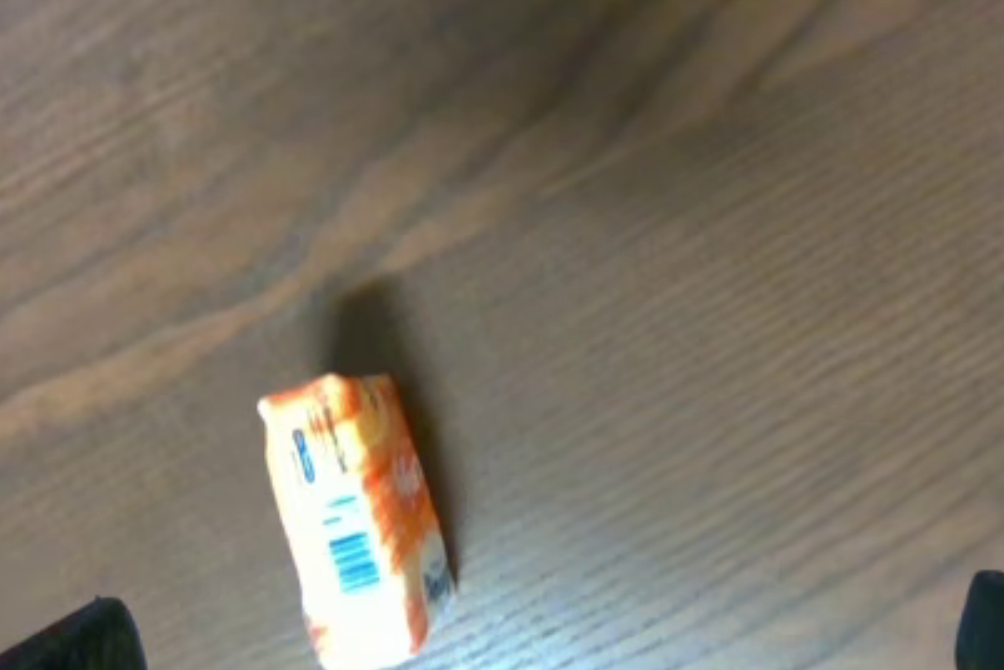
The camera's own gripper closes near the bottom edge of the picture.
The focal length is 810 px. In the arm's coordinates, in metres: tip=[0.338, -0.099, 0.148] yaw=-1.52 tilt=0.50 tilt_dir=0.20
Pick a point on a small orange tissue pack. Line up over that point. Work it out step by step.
Small orange tissue pack: pixel (358, 516)
Going straight down, the gripper lands at: (575, 506)
Offset right in the image ≈ -0.053 m
Offset up in the image ≈ 0.003 m
Image right, in the arm's axes = (cos(yaw), sin(yaw)) = (cos(-1.52), sin(-1.52)) = (0.051, -0.999)
Image up, in the arm's axes = (-sin(yaw), cos(yaw)) = (0.999, 0.051)
Move = offset right × image right + offset up × image up = -0.053 × (0.051, -0.999) + 0.003 × (0.999, 0.051) = (0.000, 0.053) m
New position = tip + move = (0.338, -0.099) + (0.000, 0.053) = (0.338, -0.046) m
Distance to move = √(0.000² + 0.053²) = 0.053 m
Lined up before the move (within 0.02 m)? 0.053 ≥ 0.02, so no
